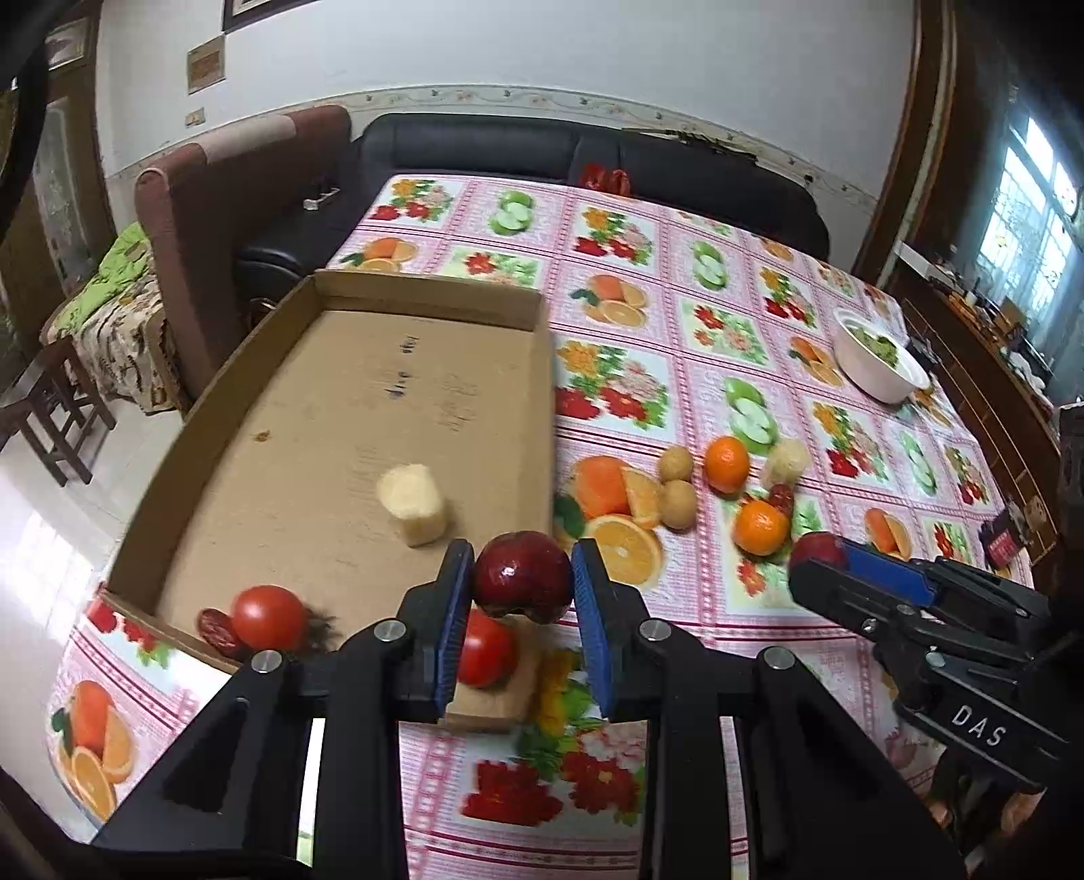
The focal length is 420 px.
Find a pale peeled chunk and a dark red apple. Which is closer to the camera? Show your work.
Pale peeled chunk: pixel (412, 504), depth ≈ 19.0 cm
Dark red apple: pixel (520, 583), depth ≈ 10.9 cm
Compare the depths: 10.9 < 19.0
Answer: dark red apple
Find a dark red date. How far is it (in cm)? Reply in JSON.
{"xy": [215, 628], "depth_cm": 13.7}
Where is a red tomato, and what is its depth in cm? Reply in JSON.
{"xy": [484, 650], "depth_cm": 15.0}
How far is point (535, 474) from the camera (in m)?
0.22
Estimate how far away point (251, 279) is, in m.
1.04
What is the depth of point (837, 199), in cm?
114.0
